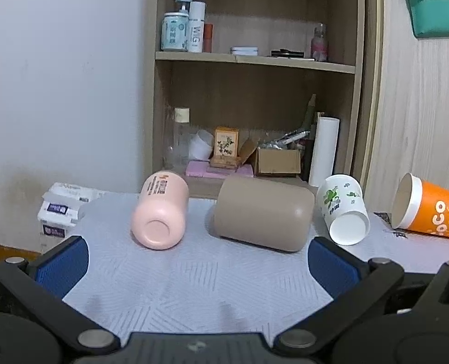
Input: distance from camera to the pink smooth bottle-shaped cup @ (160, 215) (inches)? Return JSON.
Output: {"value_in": 14.1}
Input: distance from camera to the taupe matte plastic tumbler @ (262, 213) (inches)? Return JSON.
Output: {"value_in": 15.0}
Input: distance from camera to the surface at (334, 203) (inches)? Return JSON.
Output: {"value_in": 16.7}
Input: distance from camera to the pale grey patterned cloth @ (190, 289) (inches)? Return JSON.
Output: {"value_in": 12.4}
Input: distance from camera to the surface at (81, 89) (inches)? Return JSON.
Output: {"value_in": 42.9}
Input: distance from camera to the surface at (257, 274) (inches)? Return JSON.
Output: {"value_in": 13.8}
